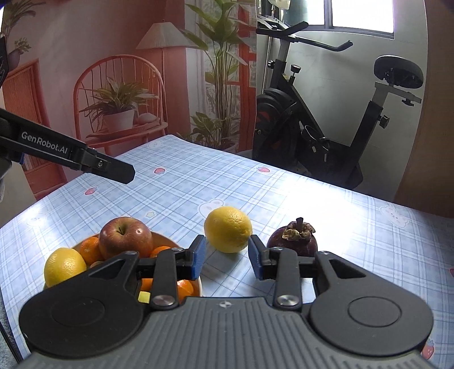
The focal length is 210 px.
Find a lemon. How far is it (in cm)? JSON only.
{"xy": [227, 227], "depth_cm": 23.2}
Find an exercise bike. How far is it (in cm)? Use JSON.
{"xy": [289, 137], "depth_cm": 108.0}
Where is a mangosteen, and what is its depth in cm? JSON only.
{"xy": [295, 236], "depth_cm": 20.1}
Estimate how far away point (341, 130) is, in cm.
107.2
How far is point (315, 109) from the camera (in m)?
1.168
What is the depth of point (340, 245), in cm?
25.6
